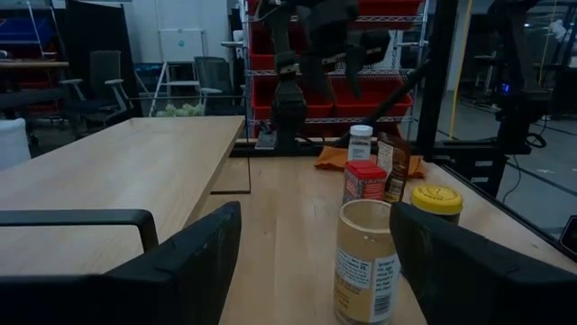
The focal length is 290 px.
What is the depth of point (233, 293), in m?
0.32
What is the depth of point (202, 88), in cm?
345.6
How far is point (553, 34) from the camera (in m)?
3.94
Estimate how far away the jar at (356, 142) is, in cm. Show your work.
Real span ~ 4.5 cm
Opposite edges: (348, 142), (371, 144)
Apparent span = sqrt((371 - 348)**2 + (144 - 142)**2) = 23 px
Distance from the camera = focal length * real span / apparent span = 290 * 4.5 / 23 = 56.7 cm
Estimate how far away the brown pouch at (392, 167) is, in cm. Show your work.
Real span ~ 3.8 cm
Opposite edges: (382, 167), (407, 167)
Apparent span = 407 - 382 = 25 px
Distance from the camera = focal length * real span / apparent span = 290 * 3.8 / 25 = 44.1 cm
